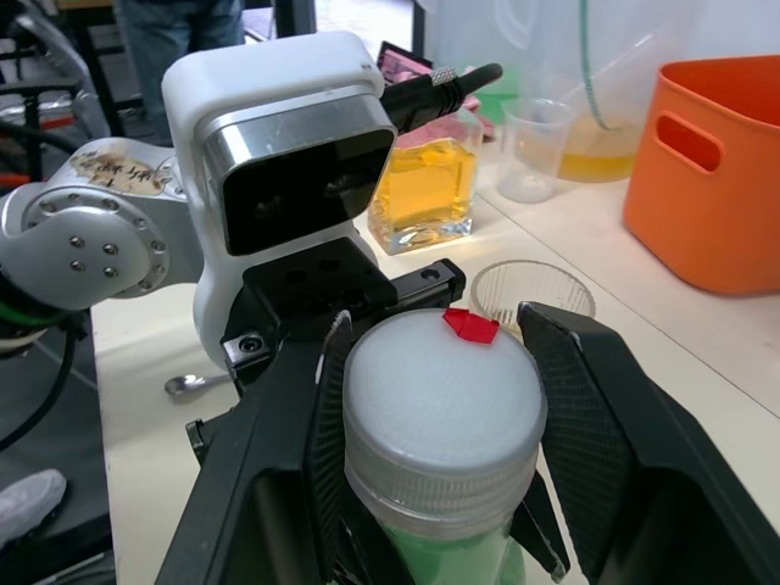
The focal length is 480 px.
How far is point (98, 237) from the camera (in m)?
0.184
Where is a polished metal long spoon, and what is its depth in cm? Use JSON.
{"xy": [183, 384], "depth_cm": 32.3}
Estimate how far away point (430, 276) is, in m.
0.156
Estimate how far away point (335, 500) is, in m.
0.070
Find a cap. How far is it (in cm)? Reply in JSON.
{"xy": [445, 411], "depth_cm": 7.9}
